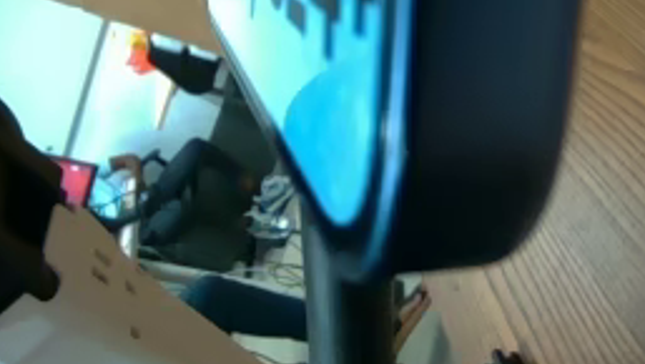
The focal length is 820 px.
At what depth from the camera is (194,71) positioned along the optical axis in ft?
4.584

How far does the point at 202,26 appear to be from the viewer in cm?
81.5

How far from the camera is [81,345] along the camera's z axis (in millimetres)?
276

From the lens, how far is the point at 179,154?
11.623 ft

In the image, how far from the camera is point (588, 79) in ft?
1.817

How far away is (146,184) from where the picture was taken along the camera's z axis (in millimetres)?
3524

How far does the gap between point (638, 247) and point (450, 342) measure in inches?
8.52

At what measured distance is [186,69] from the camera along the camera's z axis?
4.572 feet

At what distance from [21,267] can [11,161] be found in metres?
0.044

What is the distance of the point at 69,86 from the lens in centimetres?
360.7

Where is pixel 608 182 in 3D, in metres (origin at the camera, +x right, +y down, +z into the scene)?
(0.182, 0.000, 0.508)

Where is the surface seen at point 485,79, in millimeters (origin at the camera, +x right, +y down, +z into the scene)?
(7, -5, 37)

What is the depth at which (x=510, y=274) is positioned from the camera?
0.590m

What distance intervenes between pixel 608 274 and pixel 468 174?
1.589 feet

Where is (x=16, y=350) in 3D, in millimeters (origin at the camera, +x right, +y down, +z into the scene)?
(-96, 52, 268)
